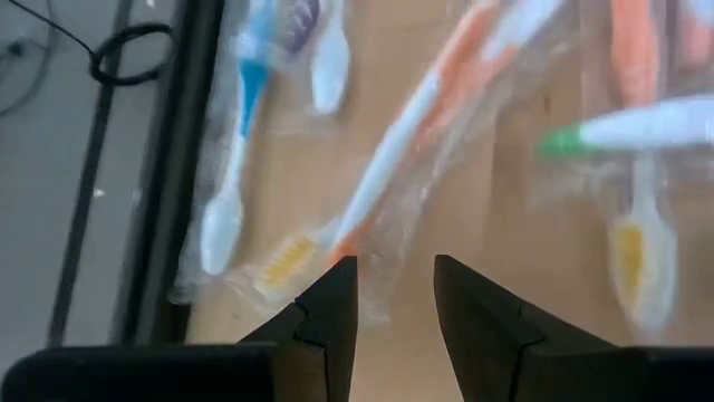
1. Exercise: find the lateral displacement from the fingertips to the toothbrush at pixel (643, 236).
My estimate is 7.4 cm right.
